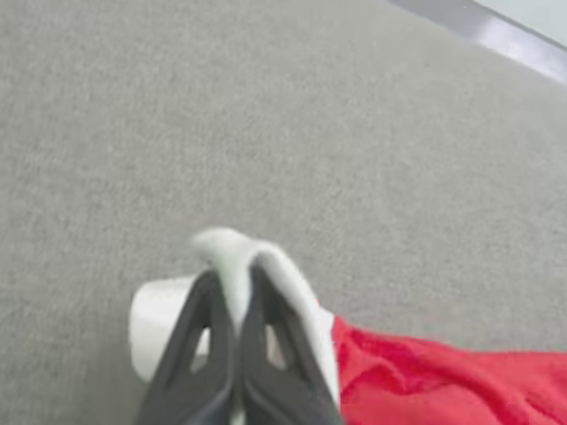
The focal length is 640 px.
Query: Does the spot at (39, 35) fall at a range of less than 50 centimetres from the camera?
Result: Yes.
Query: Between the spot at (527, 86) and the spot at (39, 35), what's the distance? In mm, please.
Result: 350 millimetres.
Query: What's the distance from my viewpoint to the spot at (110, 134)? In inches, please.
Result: 9.1 inches.
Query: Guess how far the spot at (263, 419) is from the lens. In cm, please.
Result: 7.7 centimetres.
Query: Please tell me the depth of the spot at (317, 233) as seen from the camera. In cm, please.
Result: 26.0 centimetres.
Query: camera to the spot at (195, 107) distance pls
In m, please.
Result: 0.264 metres.
